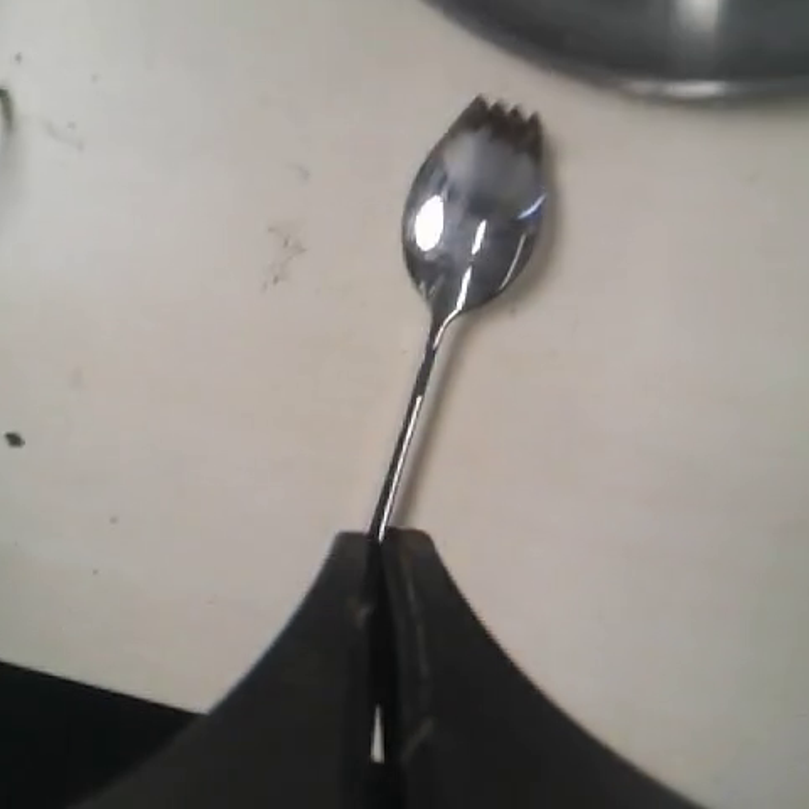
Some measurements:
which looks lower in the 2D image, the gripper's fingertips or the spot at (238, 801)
the spot at (238, 801)

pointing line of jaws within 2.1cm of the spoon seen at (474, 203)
nope

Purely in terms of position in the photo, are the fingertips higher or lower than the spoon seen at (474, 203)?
lower

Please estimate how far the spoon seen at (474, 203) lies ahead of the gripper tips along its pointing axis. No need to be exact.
approximately 14cm

